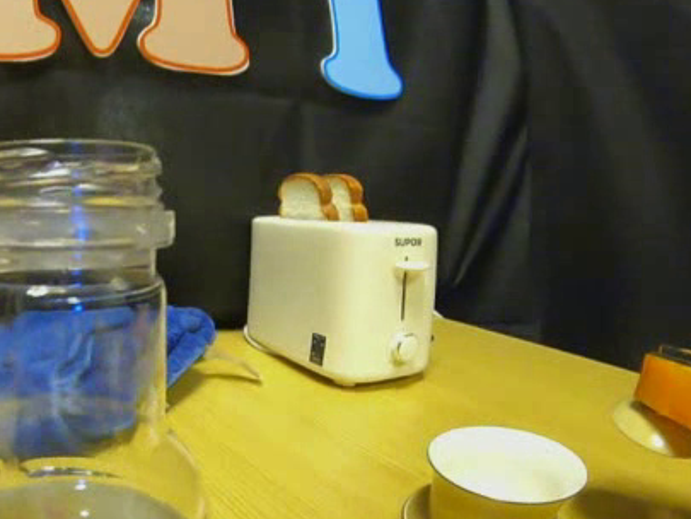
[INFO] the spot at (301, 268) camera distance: 53cm
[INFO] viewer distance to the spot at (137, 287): 9cm
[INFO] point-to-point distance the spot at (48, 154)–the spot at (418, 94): 75cm
